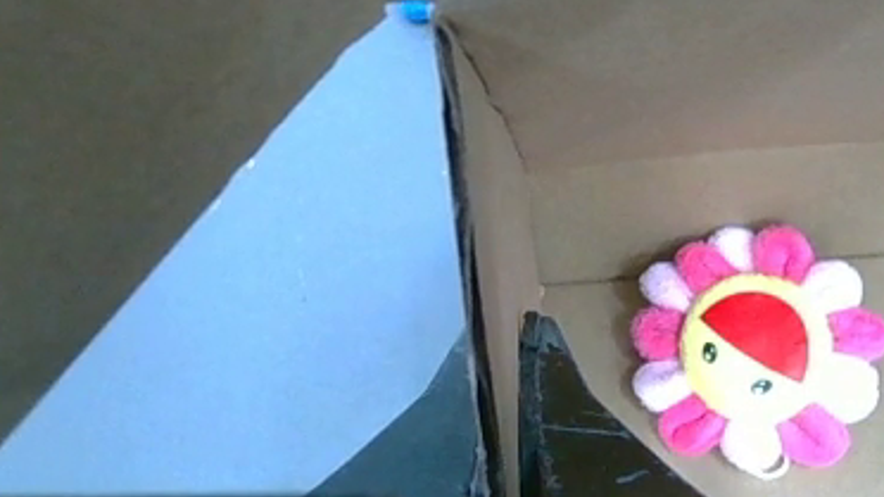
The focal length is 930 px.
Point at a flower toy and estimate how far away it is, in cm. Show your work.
Location: (759, 338)
Edge pixels: (632, 320), (878, 376)
Span in pixels = sqrt((878 - 632)**2 + (376 - 320)**2) = 252 px
True span ~ 6.6 cm
Distance = focal length * true span / span in pixels = 930 * 6.6 / 252 = 24.4 cm
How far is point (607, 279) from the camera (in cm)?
26.8
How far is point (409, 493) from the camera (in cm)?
8.1
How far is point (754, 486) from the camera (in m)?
0.25
